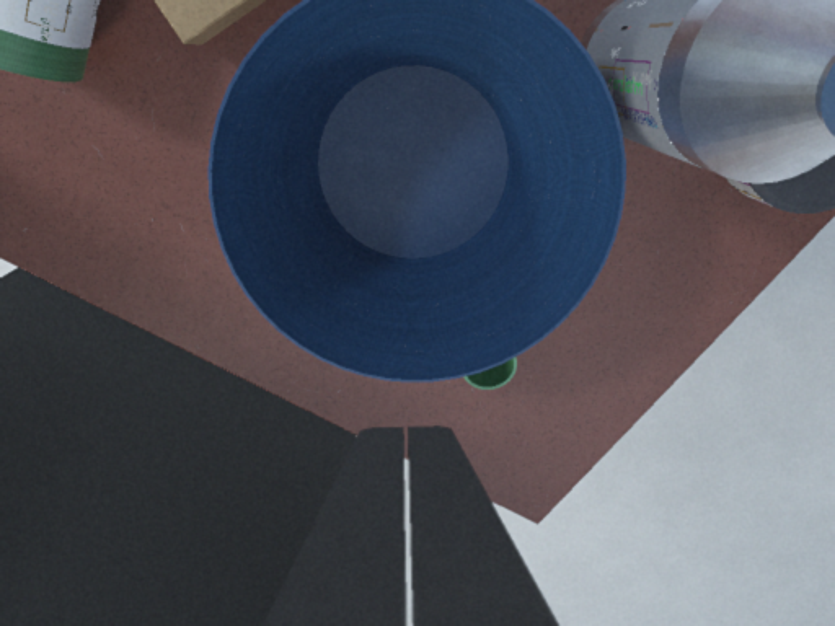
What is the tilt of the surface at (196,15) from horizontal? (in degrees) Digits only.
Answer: 0
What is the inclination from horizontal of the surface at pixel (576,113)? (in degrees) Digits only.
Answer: 68
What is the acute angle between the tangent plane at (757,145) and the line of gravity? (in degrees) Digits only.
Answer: 31
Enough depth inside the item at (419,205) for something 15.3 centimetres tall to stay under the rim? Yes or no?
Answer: no
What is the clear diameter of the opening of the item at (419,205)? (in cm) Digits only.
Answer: 16.7
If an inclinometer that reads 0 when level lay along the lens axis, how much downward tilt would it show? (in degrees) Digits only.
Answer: 65
